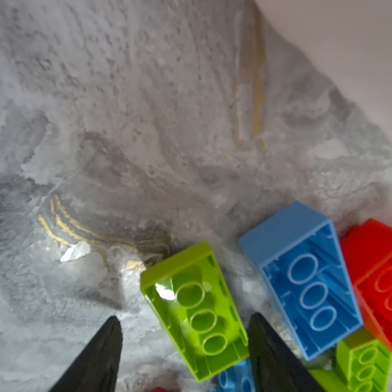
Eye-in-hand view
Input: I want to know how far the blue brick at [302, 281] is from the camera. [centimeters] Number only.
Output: 9.1
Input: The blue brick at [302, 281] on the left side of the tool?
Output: No
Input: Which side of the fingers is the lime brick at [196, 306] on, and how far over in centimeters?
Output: right by 0.6
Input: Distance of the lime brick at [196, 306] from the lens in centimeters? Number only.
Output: 9.6
